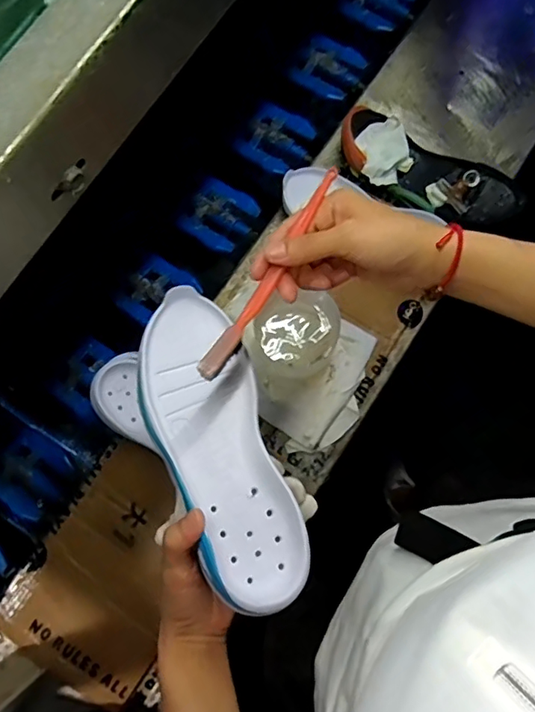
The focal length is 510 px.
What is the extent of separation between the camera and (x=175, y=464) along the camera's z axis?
1.199 feet

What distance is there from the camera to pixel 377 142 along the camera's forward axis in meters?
0.65

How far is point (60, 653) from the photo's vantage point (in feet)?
1.87

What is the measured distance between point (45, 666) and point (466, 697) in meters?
0.52

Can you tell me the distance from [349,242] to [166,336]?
161mm

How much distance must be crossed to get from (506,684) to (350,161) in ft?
1.94

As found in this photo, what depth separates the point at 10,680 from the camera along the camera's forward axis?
52.3 cm

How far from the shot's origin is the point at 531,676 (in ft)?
0.71

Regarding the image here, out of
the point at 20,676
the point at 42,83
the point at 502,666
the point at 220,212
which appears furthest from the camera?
the point at 220,212

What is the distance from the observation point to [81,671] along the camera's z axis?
0.57 meters

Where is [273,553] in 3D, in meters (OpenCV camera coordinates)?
(0.005, 0.143, 0.370)

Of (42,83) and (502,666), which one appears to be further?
(42,83)

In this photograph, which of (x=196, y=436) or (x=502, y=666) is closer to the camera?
(x=502, y=666)

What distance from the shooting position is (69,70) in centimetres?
28.1

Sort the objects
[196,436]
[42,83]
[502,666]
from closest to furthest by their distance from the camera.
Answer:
1. [502,666]
2. [42,83]
3. [196,436]

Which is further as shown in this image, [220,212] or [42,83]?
[220,212]

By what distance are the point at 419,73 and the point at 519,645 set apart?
724 millimetres

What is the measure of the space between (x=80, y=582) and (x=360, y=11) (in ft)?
2.94

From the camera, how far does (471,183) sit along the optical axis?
25.26 inches

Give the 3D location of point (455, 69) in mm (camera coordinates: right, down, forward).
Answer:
(263, -401, 716)

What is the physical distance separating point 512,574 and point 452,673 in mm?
52

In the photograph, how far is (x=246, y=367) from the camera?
40.7cm

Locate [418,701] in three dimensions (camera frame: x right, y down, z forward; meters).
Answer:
(0.067, 0.153, 0.227)
